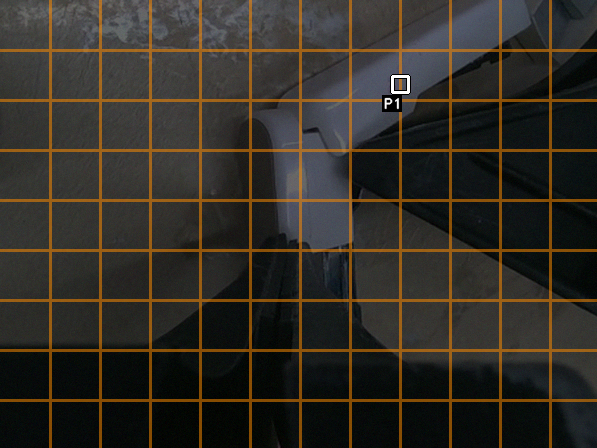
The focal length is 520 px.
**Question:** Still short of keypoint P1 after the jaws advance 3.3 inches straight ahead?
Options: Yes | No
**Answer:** No

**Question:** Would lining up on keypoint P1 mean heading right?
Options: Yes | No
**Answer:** Yes

